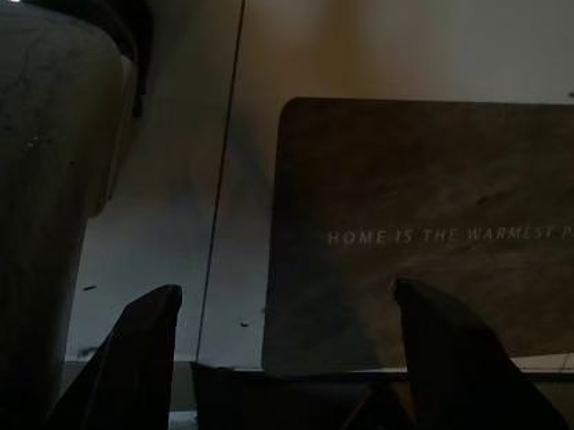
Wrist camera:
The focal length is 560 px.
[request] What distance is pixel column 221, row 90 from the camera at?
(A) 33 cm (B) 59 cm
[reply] B
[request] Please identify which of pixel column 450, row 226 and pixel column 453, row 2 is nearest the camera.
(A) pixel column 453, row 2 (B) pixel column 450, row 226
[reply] A
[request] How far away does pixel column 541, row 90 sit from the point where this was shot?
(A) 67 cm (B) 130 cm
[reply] A
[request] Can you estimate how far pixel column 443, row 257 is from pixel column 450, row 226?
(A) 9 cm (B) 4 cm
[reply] B
